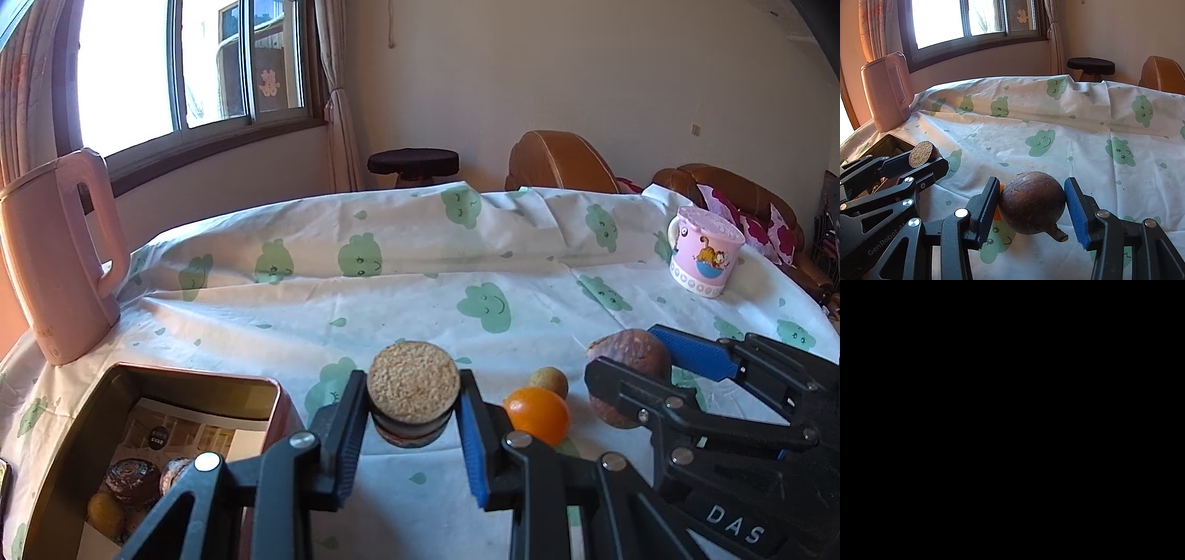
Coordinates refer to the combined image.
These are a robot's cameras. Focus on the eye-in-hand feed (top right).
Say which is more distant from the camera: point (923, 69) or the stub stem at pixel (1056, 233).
point (923, 69)
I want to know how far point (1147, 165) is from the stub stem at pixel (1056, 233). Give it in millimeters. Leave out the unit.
183
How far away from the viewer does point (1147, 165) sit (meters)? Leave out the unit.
0.175
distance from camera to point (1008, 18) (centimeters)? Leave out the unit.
148.2
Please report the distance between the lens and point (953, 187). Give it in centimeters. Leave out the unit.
20.6
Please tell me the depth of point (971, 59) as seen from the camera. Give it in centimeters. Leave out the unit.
131.5
